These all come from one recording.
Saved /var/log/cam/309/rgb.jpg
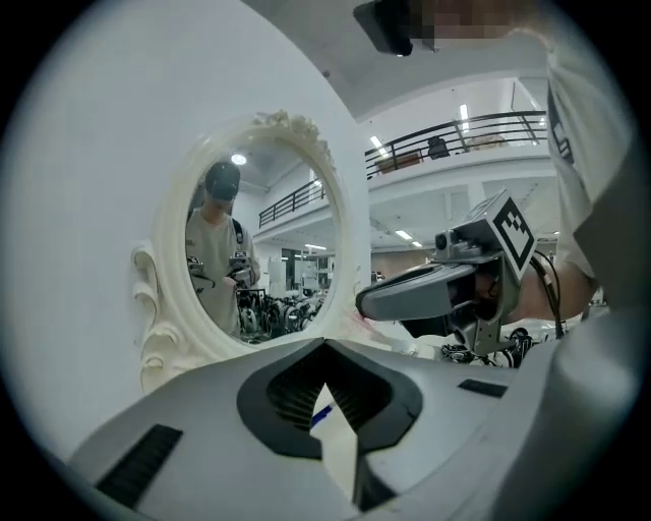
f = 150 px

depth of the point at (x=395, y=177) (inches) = 94.9
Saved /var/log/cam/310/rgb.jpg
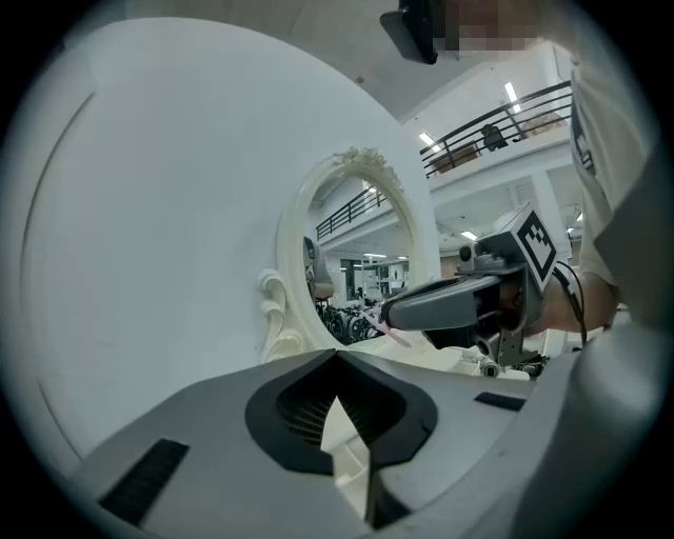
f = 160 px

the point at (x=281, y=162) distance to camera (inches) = 13.9
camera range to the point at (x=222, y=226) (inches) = 11.6
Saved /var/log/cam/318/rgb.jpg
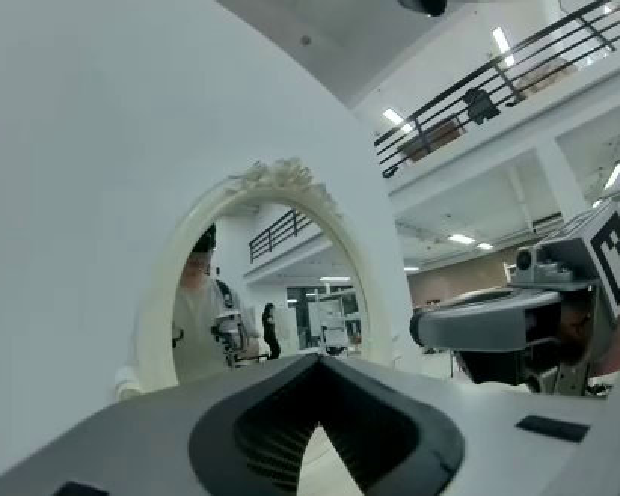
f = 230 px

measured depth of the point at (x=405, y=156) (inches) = 118.7
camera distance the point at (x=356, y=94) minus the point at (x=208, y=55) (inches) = 130.4
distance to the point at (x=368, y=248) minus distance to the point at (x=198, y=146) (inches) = 8.4
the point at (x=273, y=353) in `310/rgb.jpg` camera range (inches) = 11.8
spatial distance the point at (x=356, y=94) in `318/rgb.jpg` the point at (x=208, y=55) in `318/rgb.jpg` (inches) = 168.3
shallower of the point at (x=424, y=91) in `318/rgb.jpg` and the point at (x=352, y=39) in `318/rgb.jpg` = point at (x=352, y=39) in `318/rgb.jpg`
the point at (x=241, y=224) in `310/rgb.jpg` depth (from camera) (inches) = 12.3
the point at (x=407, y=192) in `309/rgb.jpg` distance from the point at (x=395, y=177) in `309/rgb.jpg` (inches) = 14.4
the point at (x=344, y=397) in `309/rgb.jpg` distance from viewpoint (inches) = 3.2
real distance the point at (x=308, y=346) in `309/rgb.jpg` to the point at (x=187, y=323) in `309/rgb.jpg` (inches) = 9.6
